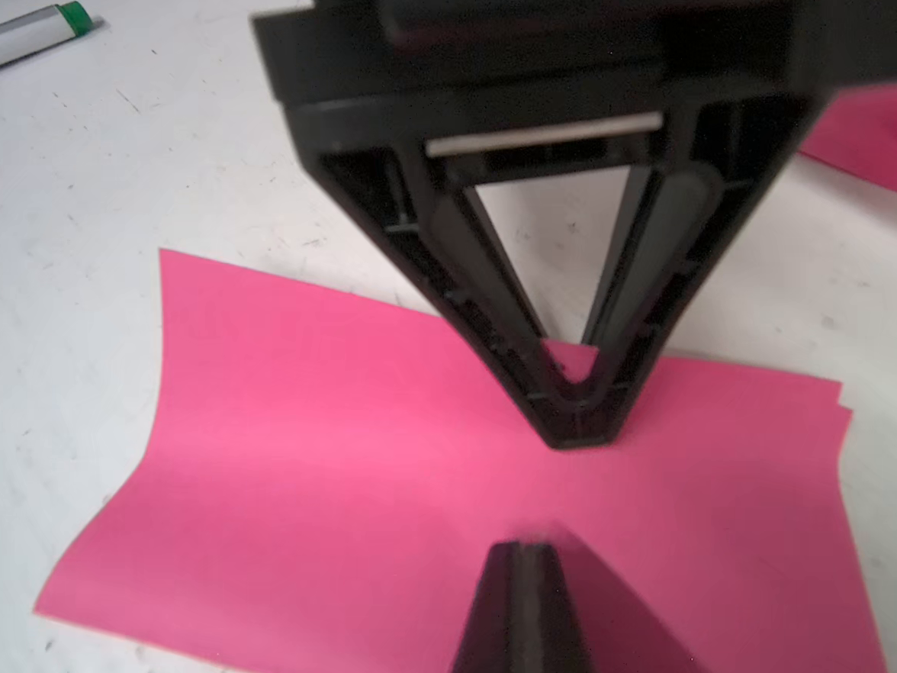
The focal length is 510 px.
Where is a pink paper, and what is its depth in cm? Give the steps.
Pixel: (340, 469)
Edge pixels: (145, 456), (866, 597)
Size in the image = sqrt((866 - 145)^2 + (597 - 456)^2) = 735 px
Actual size ≈ 15.0 cm
Distance from the camera = focal length * actual size / size in the image = 510 * 15.0 / 735 = 10.4 cm
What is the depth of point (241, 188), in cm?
15.5
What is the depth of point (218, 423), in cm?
11.3
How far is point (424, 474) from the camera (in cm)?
10.9
